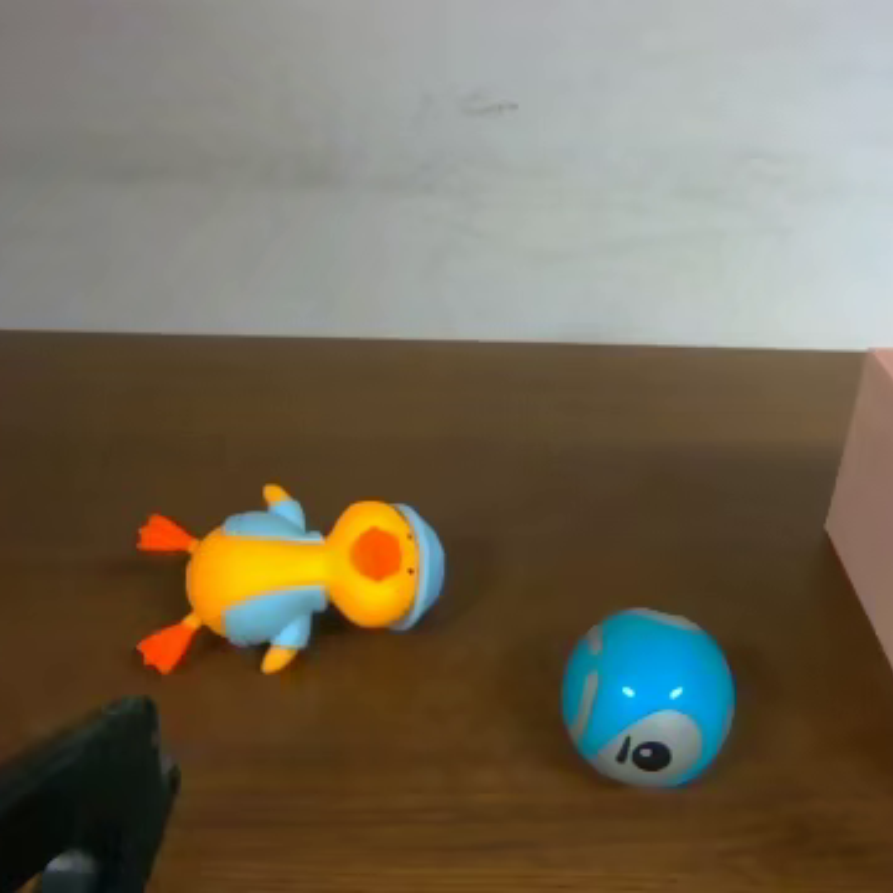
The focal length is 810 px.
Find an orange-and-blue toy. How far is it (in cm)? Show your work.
Location: (274, 571)
Endpoints: (187, 579), (442, 579)
Span in pixels = 442 - 187 = 255 px
Physical span ≈ 10.0 cm
Distance from the camera = focal length · physical span / span in pixels = 810 · 10.0 / 255 = 31.8 cm
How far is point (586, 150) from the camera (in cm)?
55.4
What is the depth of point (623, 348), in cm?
62.1
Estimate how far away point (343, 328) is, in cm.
62.0
